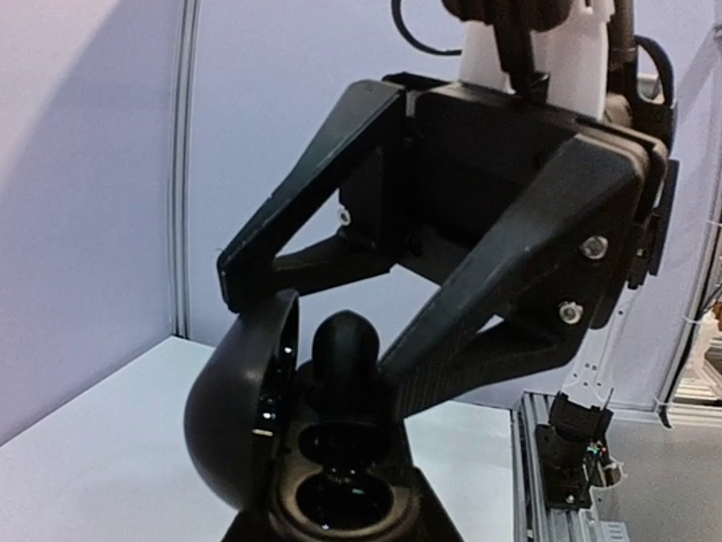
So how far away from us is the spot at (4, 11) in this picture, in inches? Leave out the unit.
15.4
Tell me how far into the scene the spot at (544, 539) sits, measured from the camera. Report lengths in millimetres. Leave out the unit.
479
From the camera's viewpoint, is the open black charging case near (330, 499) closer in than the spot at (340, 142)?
yes
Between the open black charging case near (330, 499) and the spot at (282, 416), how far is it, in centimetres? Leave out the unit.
2.0
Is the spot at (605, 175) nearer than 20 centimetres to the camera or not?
yes
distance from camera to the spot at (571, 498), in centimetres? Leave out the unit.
53.9
